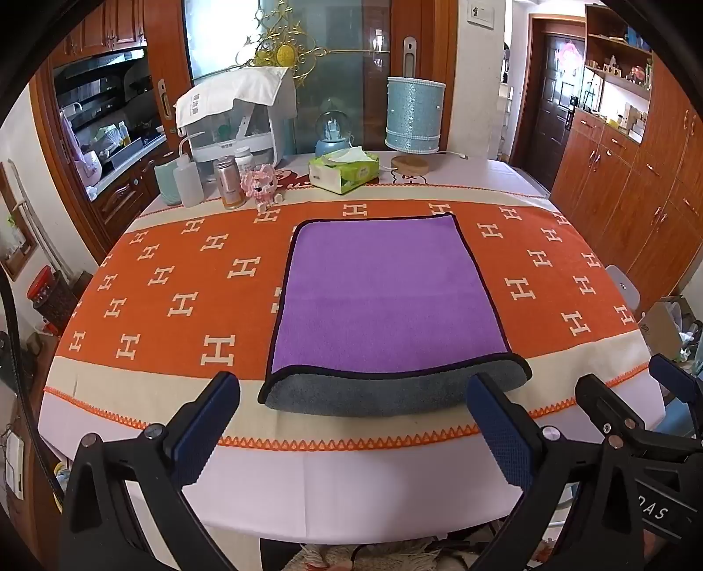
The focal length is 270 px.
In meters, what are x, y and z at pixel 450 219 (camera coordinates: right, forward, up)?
(0.184, 0.456, 0.143)

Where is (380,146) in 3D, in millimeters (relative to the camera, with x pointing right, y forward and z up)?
(102, 793, 500)

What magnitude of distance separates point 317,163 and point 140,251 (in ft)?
1.437

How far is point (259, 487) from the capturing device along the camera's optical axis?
207 millimetres

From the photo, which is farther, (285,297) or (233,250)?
(233,250)

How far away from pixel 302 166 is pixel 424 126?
0.343 meters

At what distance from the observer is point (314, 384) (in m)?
0.257

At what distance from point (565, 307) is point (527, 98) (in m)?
3.276

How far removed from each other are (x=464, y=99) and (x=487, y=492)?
920 mm

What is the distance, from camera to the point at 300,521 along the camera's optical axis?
0.186 meters

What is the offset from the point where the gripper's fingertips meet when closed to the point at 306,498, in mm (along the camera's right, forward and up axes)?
(-41, 72, -155)

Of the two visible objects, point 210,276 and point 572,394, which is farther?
point 210,276

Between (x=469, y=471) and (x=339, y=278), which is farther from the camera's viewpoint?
(x=339, y=278)

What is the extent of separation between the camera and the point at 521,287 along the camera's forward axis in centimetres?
36.8

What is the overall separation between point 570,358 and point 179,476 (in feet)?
1.398

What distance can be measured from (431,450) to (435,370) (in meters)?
0.088

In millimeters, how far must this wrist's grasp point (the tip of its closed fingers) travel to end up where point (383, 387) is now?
151

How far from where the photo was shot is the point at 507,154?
2.615 meters

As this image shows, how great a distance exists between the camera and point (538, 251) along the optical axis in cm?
42.4

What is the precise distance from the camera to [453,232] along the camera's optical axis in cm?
44.4

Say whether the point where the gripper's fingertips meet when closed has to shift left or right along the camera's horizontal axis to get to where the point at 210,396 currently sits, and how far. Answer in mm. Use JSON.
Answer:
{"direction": "left", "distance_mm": 50}

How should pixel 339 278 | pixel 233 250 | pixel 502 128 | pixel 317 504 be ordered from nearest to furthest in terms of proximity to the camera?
pixel 317 504 < pixel 339 278 < pixel 233 250 < pixel 502 128

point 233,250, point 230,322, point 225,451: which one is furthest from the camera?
point 233,250

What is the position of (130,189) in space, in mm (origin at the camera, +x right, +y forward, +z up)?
(-1363, 1160, 674)

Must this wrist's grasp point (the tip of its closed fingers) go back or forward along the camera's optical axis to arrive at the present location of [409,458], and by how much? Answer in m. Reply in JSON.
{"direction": "forward", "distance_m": 0.097}

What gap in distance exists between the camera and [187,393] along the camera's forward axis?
0.269 metres

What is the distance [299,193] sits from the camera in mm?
558
